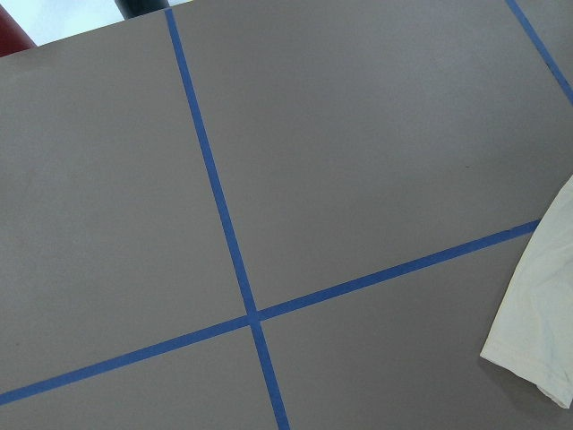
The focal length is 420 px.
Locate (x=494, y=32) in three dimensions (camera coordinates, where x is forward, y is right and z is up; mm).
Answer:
(489, 245, 218)

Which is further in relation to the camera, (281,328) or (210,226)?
(210,226)

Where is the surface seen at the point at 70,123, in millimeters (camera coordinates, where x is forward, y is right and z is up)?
(483, -252, 110)

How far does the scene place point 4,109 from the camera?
0.495 metres

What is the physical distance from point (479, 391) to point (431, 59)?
0.356 m

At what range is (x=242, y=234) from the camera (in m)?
0.430

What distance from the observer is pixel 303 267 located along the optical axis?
1.364 feet

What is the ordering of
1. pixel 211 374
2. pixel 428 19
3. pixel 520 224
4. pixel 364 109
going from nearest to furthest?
pixel 211 374 < pixel 520 224 < pixel 364 109 < pixel 428 19

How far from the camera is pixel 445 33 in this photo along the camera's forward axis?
492 mm

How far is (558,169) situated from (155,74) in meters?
0.461

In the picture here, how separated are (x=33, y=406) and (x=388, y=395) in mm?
330

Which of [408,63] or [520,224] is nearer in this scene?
[520,224]

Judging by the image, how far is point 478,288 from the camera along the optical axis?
0.400m

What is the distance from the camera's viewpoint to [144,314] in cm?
41.0

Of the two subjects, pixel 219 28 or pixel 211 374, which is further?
pixel 219 28

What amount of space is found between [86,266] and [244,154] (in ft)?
0.663

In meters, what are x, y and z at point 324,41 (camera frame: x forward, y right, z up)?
(0.499, 0.045, 0.211)

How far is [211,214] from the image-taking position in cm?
43.9

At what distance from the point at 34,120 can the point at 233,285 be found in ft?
1.024

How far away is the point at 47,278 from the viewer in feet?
1.401

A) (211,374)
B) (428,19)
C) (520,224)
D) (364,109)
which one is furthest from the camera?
(428,19)

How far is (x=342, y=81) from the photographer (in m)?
0.480

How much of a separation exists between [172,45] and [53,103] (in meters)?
0.158
